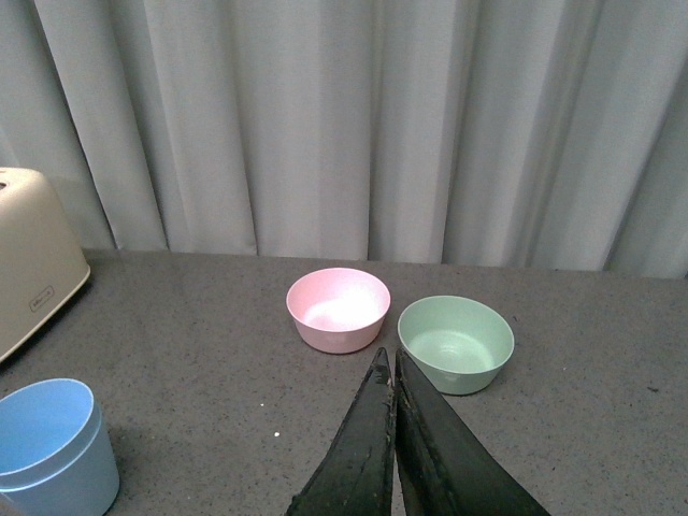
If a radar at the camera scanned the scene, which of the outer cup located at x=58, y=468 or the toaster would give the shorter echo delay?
The outer cup
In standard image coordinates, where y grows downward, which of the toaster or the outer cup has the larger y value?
The outer cup
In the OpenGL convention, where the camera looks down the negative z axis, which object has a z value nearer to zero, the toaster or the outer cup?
The outer cup
